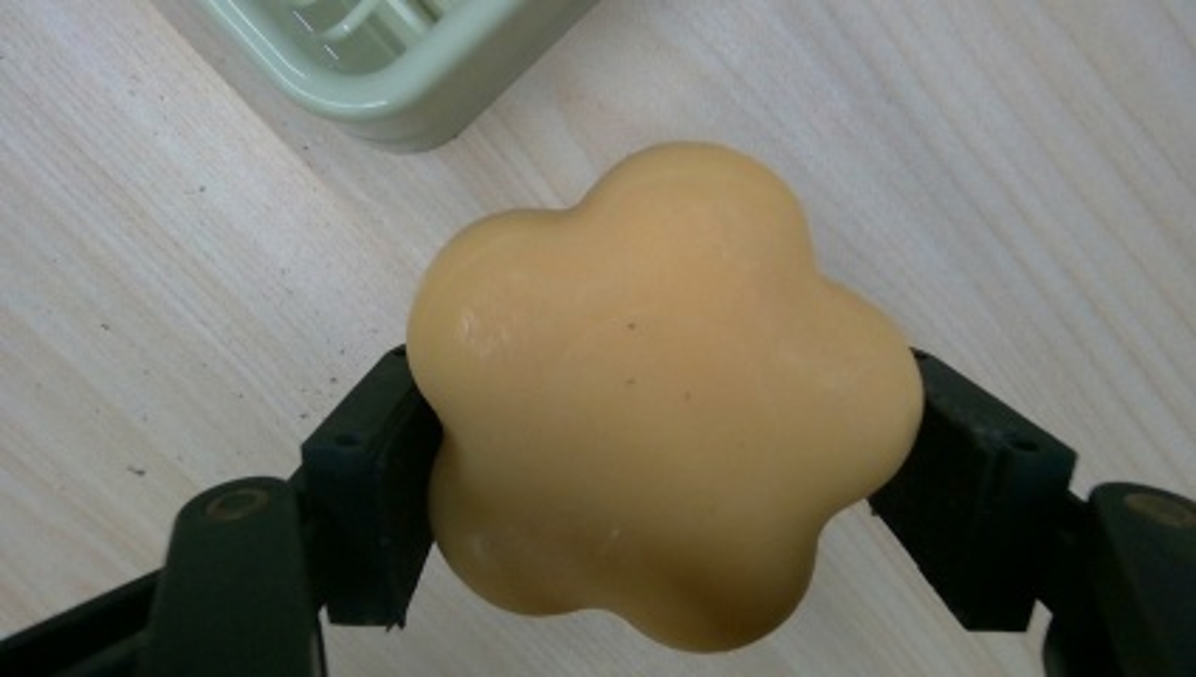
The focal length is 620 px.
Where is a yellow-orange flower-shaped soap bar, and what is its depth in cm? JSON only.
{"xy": [669, 387], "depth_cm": 6.8}
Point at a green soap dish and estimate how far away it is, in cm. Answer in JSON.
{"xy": [396, 66], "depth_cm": 11.3}
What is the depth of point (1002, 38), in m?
0.14
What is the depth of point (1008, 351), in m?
0.15
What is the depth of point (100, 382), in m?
0.15
